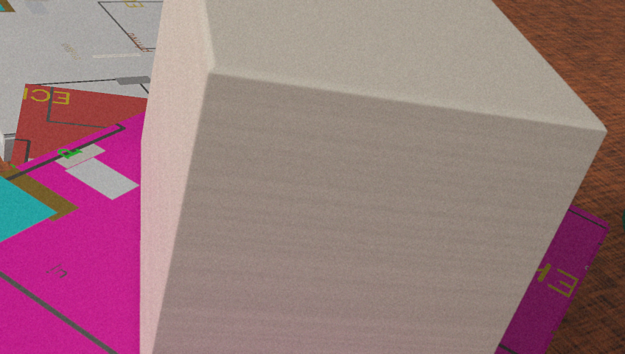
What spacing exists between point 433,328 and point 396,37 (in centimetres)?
4.9

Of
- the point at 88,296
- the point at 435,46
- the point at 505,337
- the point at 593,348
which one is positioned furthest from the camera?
the point at 593,348

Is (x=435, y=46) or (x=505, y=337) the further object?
(x=505, y=337)

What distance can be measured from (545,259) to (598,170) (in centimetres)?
17.2

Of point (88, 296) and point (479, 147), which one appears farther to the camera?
point (88, 296)

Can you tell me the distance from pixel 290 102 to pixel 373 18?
0.033m

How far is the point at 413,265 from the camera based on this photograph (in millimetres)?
128

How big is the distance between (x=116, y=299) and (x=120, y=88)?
0.510 ft

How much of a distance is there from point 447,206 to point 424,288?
0.017 meters

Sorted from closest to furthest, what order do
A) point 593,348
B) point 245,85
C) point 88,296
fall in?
point 245,85 → point 88,296 → point 593,348

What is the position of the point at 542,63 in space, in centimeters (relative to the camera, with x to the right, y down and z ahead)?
(3.8, -1.9, 13.5)

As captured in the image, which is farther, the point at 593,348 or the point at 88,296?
the point at 593,348

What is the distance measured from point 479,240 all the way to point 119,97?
0.509 ft

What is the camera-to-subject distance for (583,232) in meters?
0.228

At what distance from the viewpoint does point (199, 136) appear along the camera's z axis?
108 millimetres

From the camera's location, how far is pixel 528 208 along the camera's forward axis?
12.5 centimetres

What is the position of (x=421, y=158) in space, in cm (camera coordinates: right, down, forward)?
(1.6, -0.3, 11.6)

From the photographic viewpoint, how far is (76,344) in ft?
0.485

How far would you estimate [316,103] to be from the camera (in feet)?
0.355

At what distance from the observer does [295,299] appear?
0.420ft

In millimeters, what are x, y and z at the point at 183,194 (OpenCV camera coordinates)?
(-18, 2, 113)

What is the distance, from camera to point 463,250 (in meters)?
0.128

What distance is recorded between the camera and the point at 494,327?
0.140m
